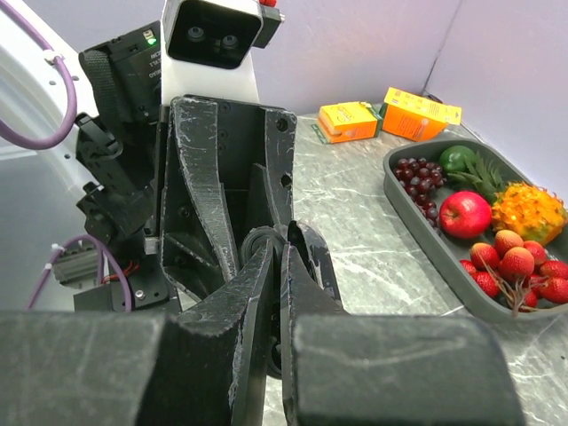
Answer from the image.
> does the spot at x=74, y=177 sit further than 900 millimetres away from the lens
no
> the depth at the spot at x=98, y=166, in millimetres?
Roughly 304 millimetres from the viewpoint.
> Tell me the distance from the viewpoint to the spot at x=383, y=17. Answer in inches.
Around 28.9 inches.
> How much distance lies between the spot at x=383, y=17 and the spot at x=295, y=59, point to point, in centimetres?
Roughly 21.1 centimetres.
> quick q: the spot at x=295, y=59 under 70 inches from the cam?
yes
